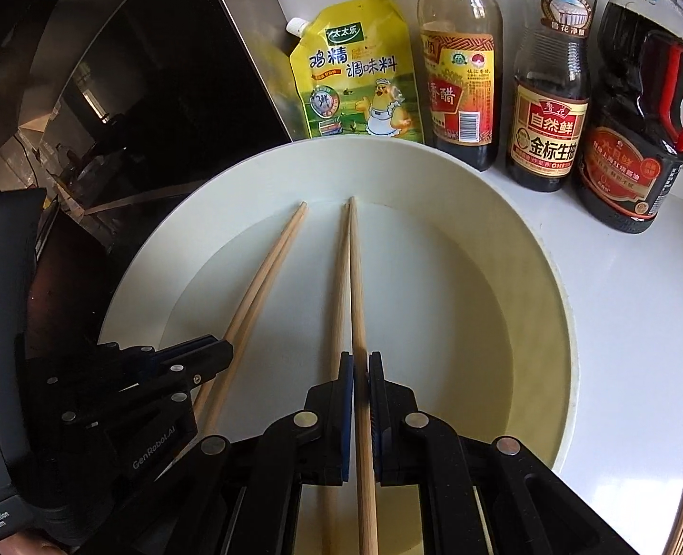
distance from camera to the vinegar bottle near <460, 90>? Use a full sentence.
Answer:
The vinegar bottle near <460, 90> sits 175 millimeters from the camera.
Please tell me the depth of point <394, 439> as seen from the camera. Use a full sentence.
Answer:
From where the picture was taken, point <394, 439> is about 70 millimeters away.
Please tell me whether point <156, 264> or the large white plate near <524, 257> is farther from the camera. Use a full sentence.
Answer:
As for point <156, 264> and the large white plate near <524, 257>, the farther away is point <156, 264>.
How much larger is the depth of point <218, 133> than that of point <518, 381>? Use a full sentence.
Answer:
Relative to point <518, 381>, point <218, 133> is further back by 160 millimeters.
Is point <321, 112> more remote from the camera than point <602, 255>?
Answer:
yes
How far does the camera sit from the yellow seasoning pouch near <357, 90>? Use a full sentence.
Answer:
The yellow seasoning pouch near <357, 90> is at a depth of 249 millimeters.
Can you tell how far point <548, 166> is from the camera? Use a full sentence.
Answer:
The z-distance from the camera to point <548, 166> is 187 millimeters.
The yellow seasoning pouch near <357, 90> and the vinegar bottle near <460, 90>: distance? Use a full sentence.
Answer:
The actual distance between the yellow seasoning pouch near <357, 90> and the vinegar bottle near <460, 90> is close to 113 millimeters.
